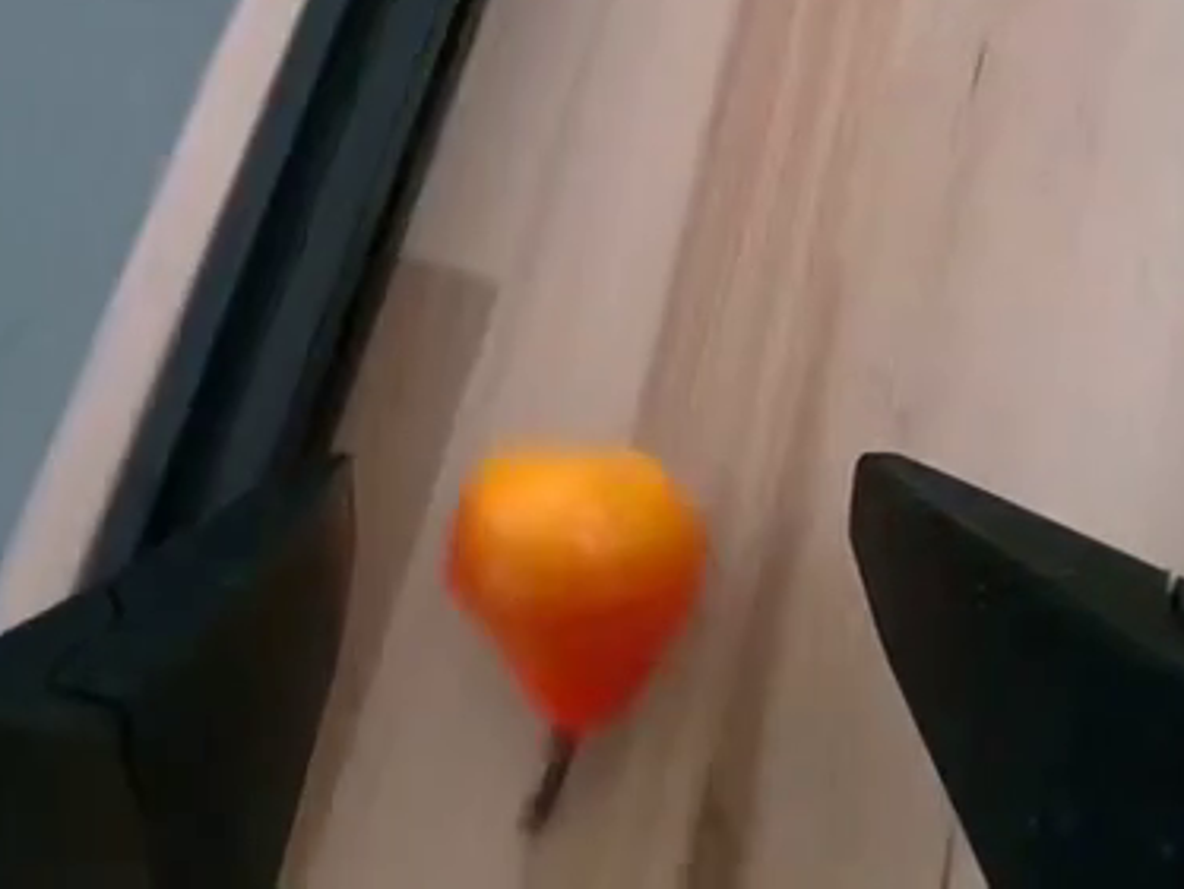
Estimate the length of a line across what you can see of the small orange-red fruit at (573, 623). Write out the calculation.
Real span ~ 2.5 cm
Endpoints: (496, 648), (704, 582)
Apparent span = sqrt((704 - 496)**2 + (648 - 582)**2) = 218 px
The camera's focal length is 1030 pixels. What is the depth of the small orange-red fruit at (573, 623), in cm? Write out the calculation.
Depth = focal length * real span / apparent span = 1030 * 2.5 / 218 = 11.8 cm
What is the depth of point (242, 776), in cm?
7.6
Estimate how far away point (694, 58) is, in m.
0.154
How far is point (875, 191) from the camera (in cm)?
14.5
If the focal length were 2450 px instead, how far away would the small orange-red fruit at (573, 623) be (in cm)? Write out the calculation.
Depth = focal length * real span / apparent span = 2450 * 2.5 / 218 = 28.1 cm
